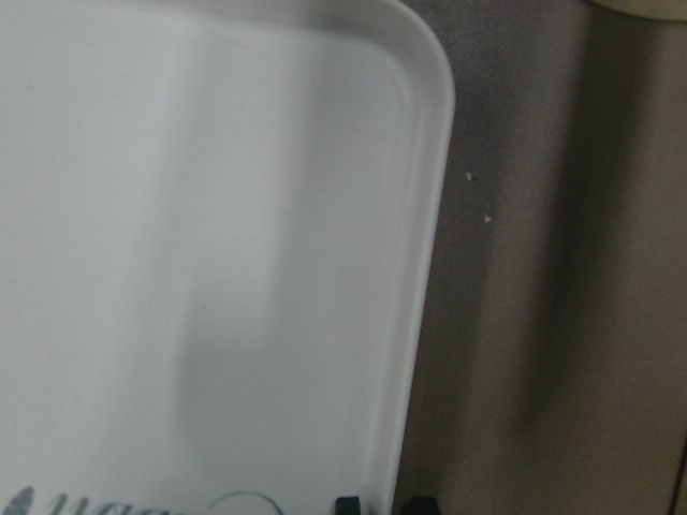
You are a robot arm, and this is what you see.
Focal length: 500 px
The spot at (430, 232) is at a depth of 16.1cm.
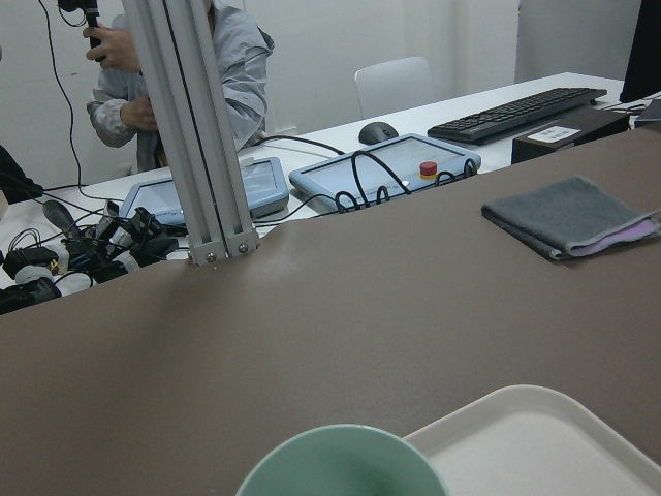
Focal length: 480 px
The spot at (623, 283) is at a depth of 38.6cm.
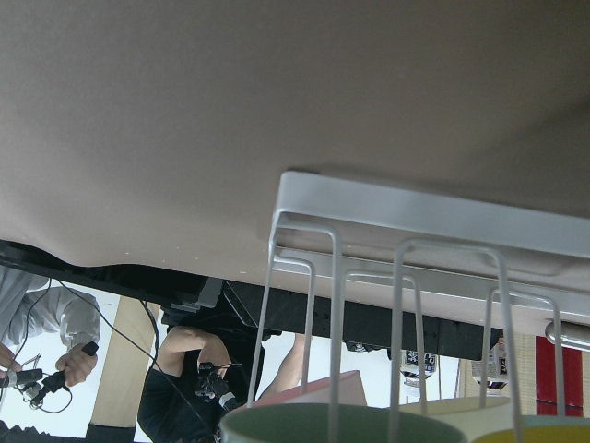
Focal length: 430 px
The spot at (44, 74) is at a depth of 10.9cm.
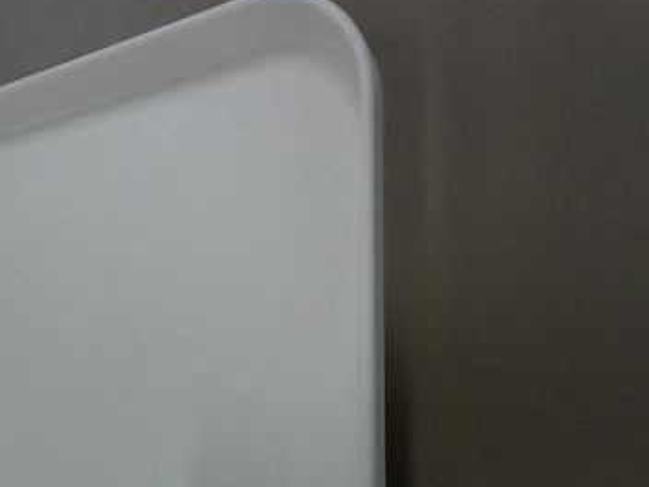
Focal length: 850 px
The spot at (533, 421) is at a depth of 24.5cm.
